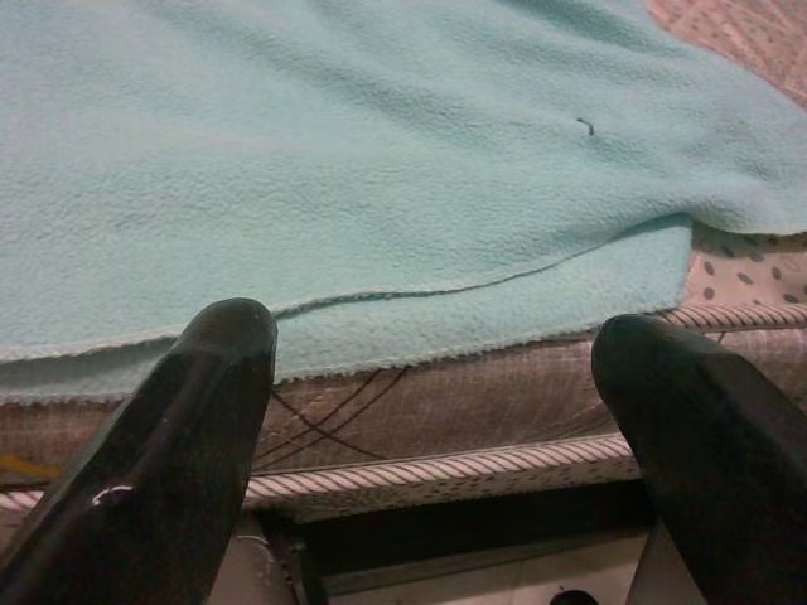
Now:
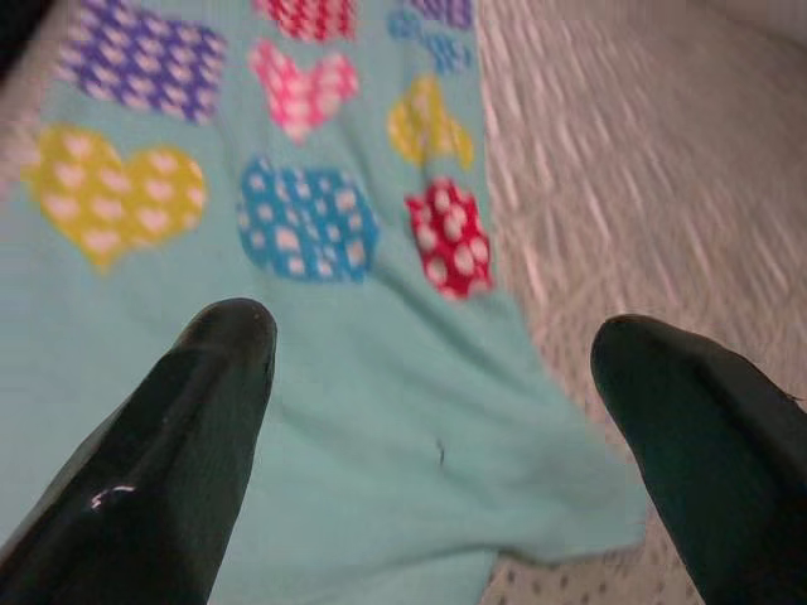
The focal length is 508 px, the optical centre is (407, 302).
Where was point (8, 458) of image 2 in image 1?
[11, 128]
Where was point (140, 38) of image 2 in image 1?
out of view
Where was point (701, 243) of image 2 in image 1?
out of view
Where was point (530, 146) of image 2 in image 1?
out of view
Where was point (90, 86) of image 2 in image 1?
out of view
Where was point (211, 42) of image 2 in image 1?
out of view
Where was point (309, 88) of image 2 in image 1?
out of view
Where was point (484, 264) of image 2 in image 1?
out of view
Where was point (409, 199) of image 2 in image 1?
out of view
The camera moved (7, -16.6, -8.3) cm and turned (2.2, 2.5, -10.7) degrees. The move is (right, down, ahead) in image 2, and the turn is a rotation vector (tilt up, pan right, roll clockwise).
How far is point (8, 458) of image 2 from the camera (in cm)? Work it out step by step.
Same point in image 1: (11, 128)
Lens distortion: small
With the camera's turn undone = (11, 128) rotated by (-2.2, -2.5, 10.7) degrees = (19, 70)
Parallax in y = 70 - 458 = -388 px
Pixels from centre = 70 - 302 = -232 px
Depth = (focal length × move down - pixels from centre × move ahead) / parallax = (508 × (-16.6) - (-232) × (-8.3)) / (-388) = (-8432.8 - 1925.6) / (-388) = -10358.4 / (-388) = 26.7 cm
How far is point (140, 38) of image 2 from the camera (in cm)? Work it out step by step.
Same point in image 1: out of view, so can't triangulate
Depth by eye ≈ 46.7 cm
